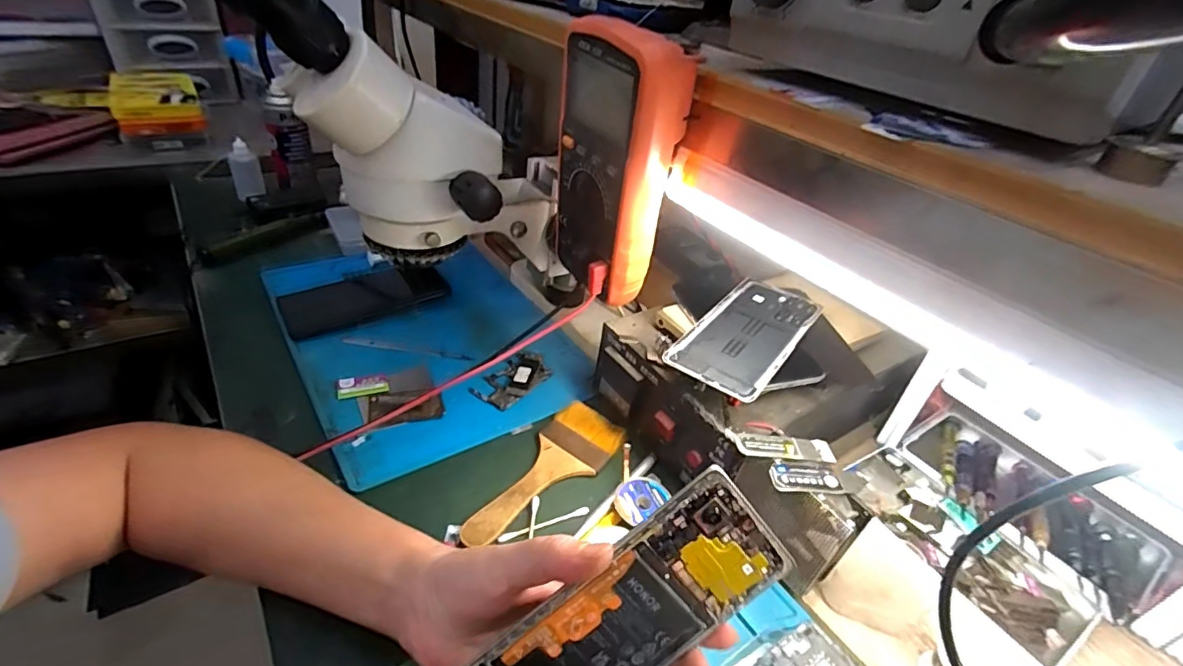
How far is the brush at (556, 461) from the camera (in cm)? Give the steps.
Edge pixels: (464, 546), (598, 413)
Physical size across the line of sight ≈ 15.3 cm
Apparent size = √((598 − 464)² + (546 − 413)²) = 189 px
Focal length ≈ 530 px
Distance from the camera = focal length × physical size / apparent size = 530 × 15.3 / 189 = 42.9 cm
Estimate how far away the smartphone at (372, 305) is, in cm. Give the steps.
Edge pixels: (281, 322), (441, 275)
Physical size across the line of sight ≈ 18.3 cm
Apparent size = √((441 − 281)² + (322 − 275)²) = 167 px
Distance from the camera = focal length × physical size / apparent size = 530 × 18.3 / 167 = 58.1 cm
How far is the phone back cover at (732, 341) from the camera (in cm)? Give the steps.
Edge pixels: (776, 286), (706, 385)
Physical size across the line of sight ≈ 9.7 cm
Apparent size = √((776 − 706)² + (385 − 286)²) = 121 px
Distance from the camera = focal length × physical size / apparent size = 530 × 9.7 / 121 = 42.5 cm
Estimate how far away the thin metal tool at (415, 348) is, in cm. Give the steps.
Edge pixels: (341, 339), (473, 358)
Physical size across the line of sight ≈ 13.3 cm
Apparent size = √((473 − 341)² + (358 − 339)²) = 133 px
Distance from the camera = focal length × physical size / apparent size = 530 × 13.3 / 133 = 53.0 cm
